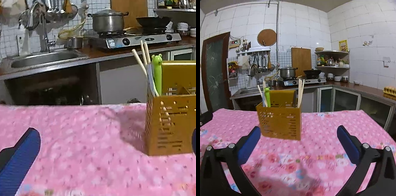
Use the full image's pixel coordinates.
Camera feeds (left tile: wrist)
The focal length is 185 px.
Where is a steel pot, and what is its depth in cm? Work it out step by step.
Location: (108, 20)
Endpoints: (92, 23), (124, 20)
Apparent span = sqrt((124 - 92)**2 + (23 - 20)**2) = 32 px
Real span ~ 24.1 cm
Depth = focal length * real span / apparent span = 185 * 24.1 / 32 = 139.3 cm
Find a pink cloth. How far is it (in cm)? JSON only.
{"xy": [85, 150], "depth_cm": 34.7}
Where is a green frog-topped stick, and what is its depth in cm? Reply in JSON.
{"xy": [157, 74], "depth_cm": 34.3}
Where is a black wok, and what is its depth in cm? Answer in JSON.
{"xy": [152, 22], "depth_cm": 148.3}
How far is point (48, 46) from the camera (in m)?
1.37
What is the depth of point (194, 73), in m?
0.35
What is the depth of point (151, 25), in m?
1.49
